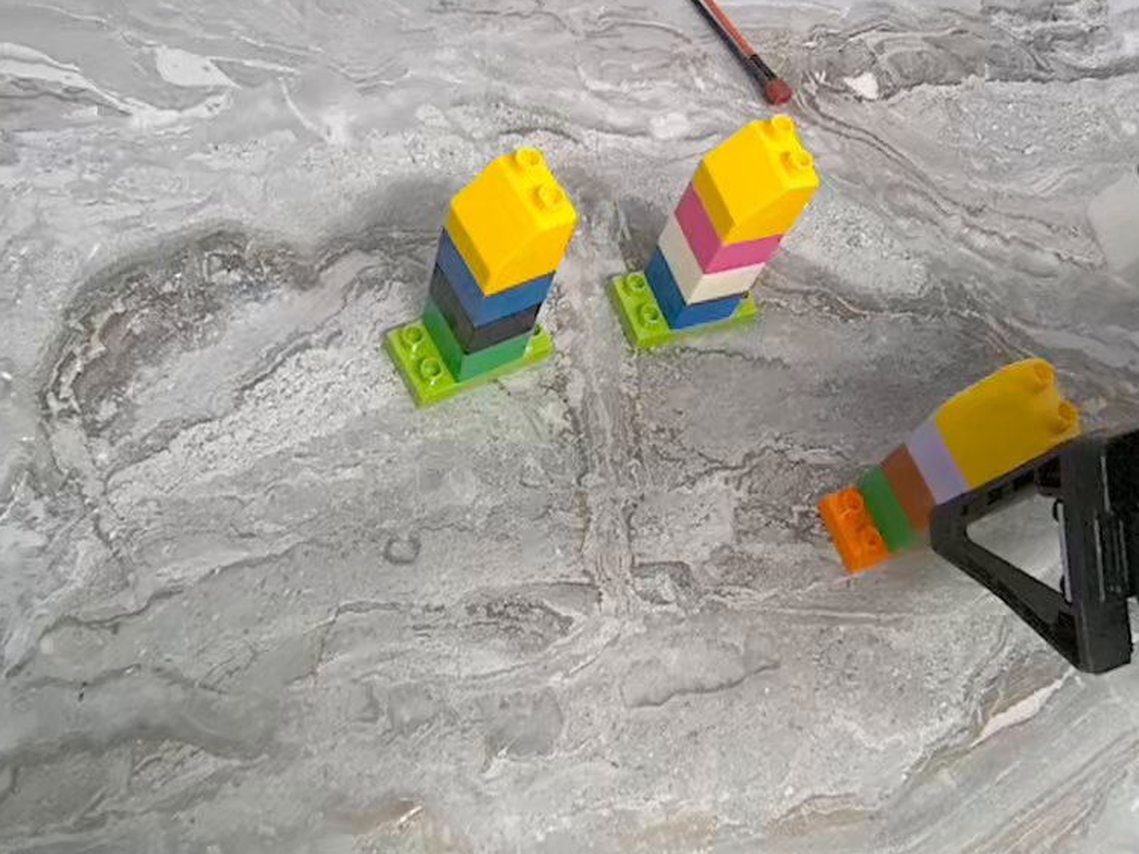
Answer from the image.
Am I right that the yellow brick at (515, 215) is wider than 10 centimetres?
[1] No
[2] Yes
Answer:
[1]
